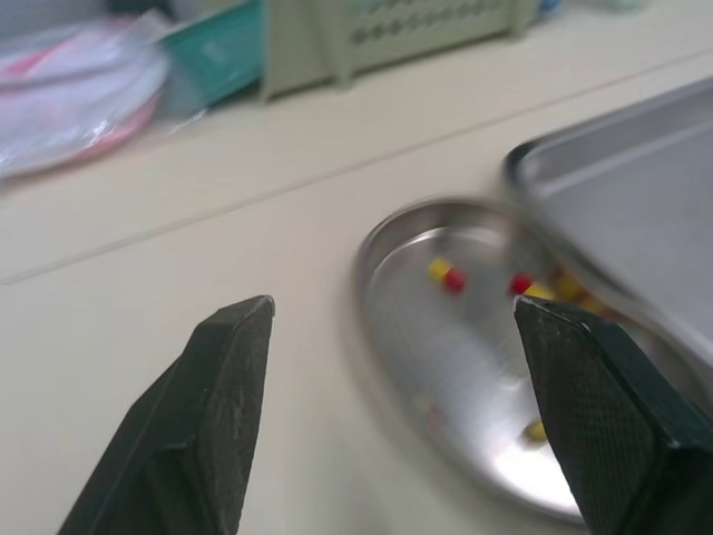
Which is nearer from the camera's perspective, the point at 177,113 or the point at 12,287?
the point at 12,287

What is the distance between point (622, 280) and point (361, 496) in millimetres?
151

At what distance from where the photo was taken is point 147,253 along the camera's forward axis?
10.65 inches

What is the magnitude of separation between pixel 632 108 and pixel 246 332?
1.079 feet

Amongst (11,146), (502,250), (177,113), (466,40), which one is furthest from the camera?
(466,40)

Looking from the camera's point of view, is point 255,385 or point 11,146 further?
point 11,146

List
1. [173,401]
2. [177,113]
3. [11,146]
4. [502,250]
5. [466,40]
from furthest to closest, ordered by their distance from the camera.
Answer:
[466,40], [177,113], [11,146], [502,250], [173,401]

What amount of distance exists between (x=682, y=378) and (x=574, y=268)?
0.216 feet

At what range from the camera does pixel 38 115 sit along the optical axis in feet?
1.116

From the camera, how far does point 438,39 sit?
429 mm

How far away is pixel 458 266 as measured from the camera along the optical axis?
236mm

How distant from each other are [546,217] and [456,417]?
0.124 metres

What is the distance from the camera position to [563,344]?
0.268 ft

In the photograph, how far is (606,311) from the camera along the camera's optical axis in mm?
203

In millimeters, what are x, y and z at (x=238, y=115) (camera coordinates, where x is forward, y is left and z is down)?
(385, 107, -132)

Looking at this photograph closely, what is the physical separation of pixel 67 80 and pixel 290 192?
229mm

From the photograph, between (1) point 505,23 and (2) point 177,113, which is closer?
(2) point 177,113

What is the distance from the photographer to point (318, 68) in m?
0.396

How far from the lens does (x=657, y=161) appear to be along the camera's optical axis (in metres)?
0.295

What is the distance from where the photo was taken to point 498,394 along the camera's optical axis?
7.30 inches

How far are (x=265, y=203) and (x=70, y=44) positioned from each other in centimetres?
27.5

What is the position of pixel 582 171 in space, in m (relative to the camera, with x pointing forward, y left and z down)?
(0.290, -0.146, -0.063)

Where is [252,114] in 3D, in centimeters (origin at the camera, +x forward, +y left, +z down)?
(38.4, 9.5, -13.3)
